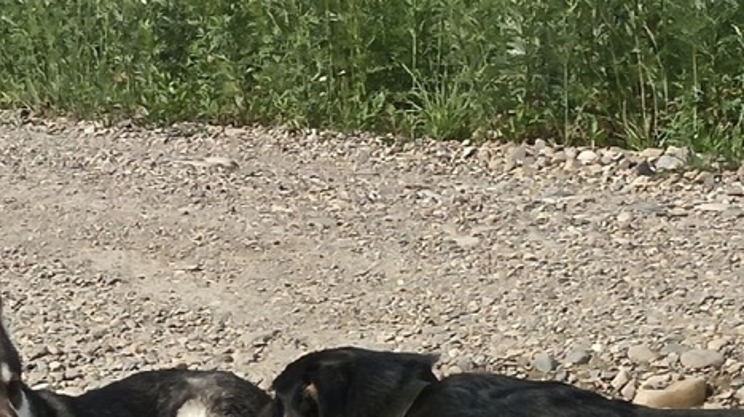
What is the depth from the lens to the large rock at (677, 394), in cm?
717.2
